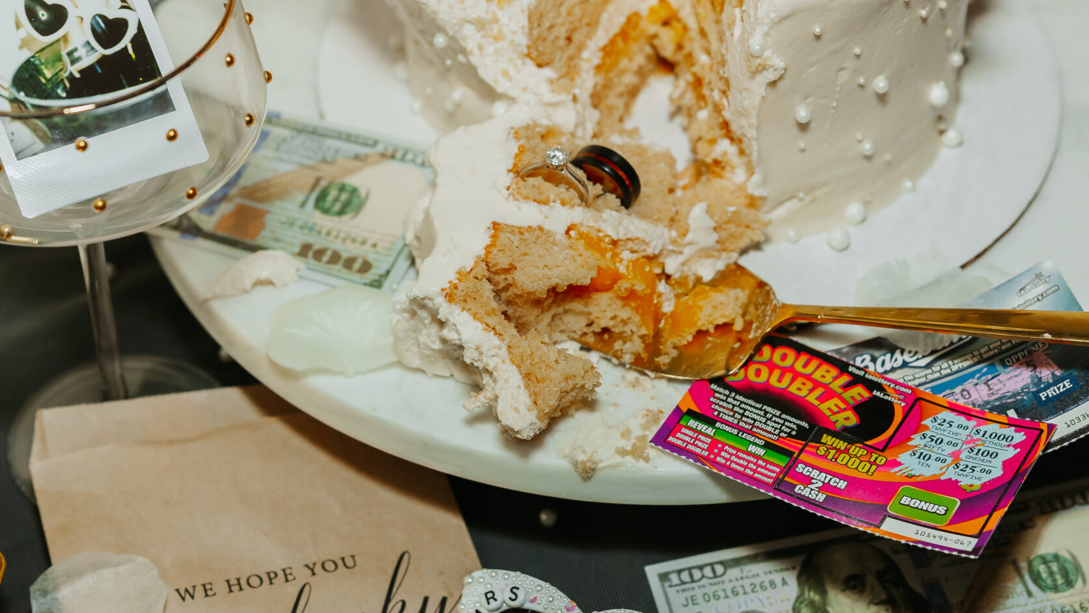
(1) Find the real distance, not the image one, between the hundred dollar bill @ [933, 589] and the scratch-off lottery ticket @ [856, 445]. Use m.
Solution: 0.063 m
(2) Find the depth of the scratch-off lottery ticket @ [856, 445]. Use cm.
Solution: Approximately 50.5 cm.
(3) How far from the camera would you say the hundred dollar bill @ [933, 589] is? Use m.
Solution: It's 0.540 m away.
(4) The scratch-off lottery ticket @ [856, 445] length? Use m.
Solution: 0.098 m.
